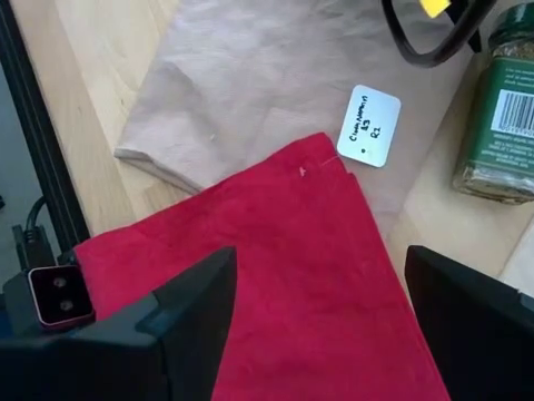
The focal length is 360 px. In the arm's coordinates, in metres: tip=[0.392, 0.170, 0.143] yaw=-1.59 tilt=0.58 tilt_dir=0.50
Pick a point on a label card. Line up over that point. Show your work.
Label card: pixel (367, 126)
Spot straight below the gripper: (369, 254)
Error right in the picture ≈ 0.001 m
Error up in the picture ≈ 0.086 m
Picture right, in the arm's axes = (cos(yaw), sin(yaw)) = (cos(-1.59), sin(-1.59)) = (-0.019, -1.000)
Picture up, in the arm's axes = (-sin(yaw), cos(yaw)) = (1.000, -0.019)
Move = error right × picture right + error up × picture up = 0.001 × (-0.019, -1.000) + 0.086 × (1.000, -0.019) = (0.086, -0.003) m
Target = tip + move = (0.392, 0.170) + (0.086, -0.003) = (0.478, 0.167) m
Length of the move = √(0.086² + (-0.003)²) = 0.086 m
Lined up to begin with (within 0.02 m)? 0.086 ≥ 0.02, so no
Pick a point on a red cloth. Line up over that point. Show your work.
Red cloth: pixel (302, 277)
Spot straight below the gripper: (369, 254)
Error right in the picture ≈ -0.045 m
Error up in the picture ≈ -0.016 m
Picture right, in the arm's axes = (cos(yaw), sin(yaw)) = (cos(-1.59), sin(-1.59)) = (-0.019, -1.000)
Picture up, in the arm's axes = (-sin(yaw), cos(yaw)) = (1.000, -0.019)
Move = error right × picture right + error up × picture up = -0.045 × (-0.019, -1.000) + (-0.016) × (1.000, -0.019) = (-0.015, 0.045) m
Target = tip + move = (0.392, 0.170) + (-0.015, 0.045) = (0.377, 0.215) m
Length of the move = √((-0.015)² + 0.045²) = 0.047 m
Lined up to begin with (within 0.02 m)? 0.047 ≥ 0.02, so no
